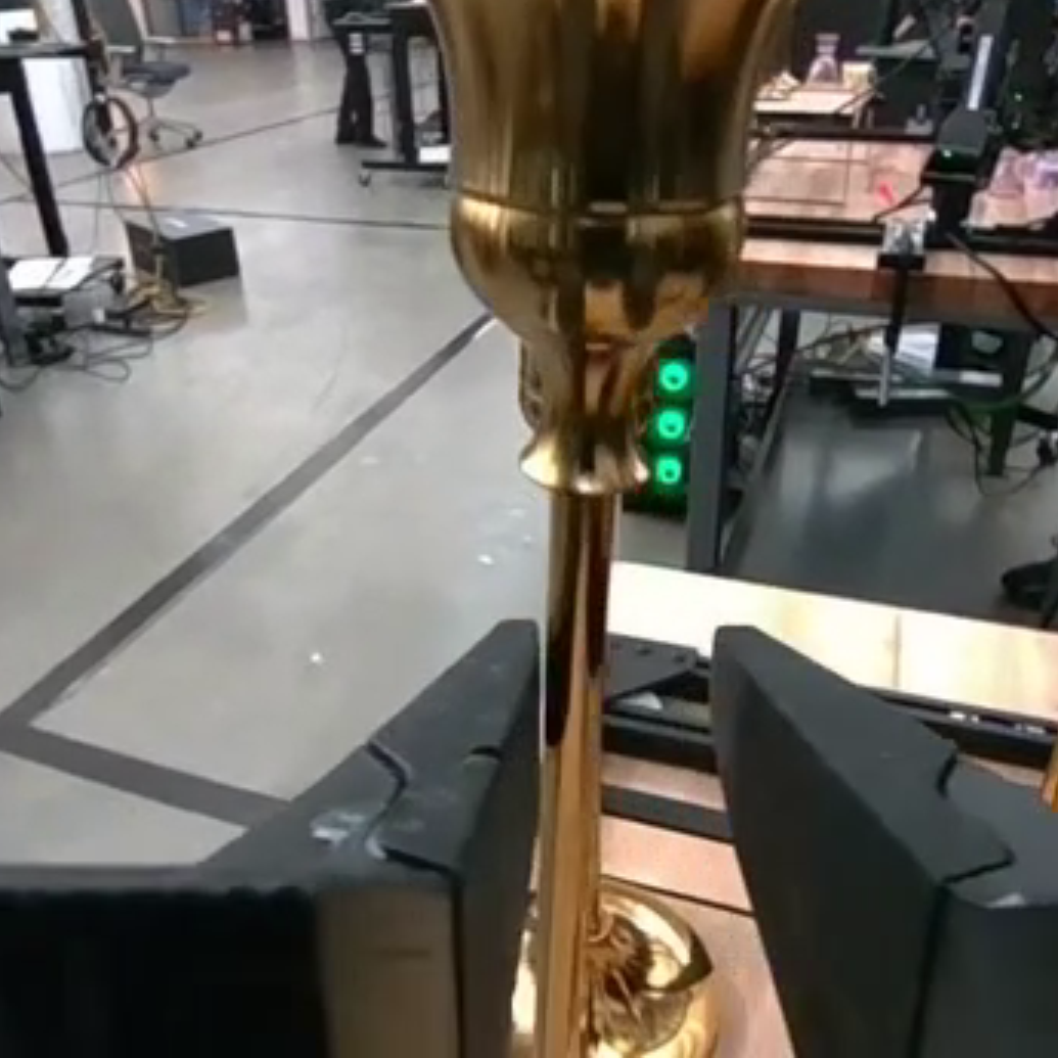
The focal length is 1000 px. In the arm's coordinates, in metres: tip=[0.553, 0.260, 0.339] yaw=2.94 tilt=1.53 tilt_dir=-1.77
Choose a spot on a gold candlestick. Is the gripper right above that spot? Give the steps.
Gold candlestick: pixel (602, 44)
Where the gripper would land: (635, 689)
Error right in the picture ≈ -0.003 m
Error up in the picture ≈ -0.010 m, after correcting for the viewing angle (in raw pixels, the point is above the landing spot)
Picture right, in the arm's axes = (cos(yaw), sin(yaw)) = (cos(2.94), sin(2.94)) = (-0.980, 0.200)
Picture up, in the arm's axes = (-sin(yaw), cos(yaw)) = (-0.200, -0.980)
Move = error right × picture right + error up × picture up = -0.003 × (-0.980, 0.200) + (-0.010) × (-0.200, -0.980) = (0.005, 0.009) m
New position = tip + move = (0.553, 0.260) + (0.005, 0.009) = (0.558, 0.269) m
Distance to move = √(0.005² + 0.009²) = 0.010 m
Lined up (within 0.02 m)? 0.010 < 0.02, so yes
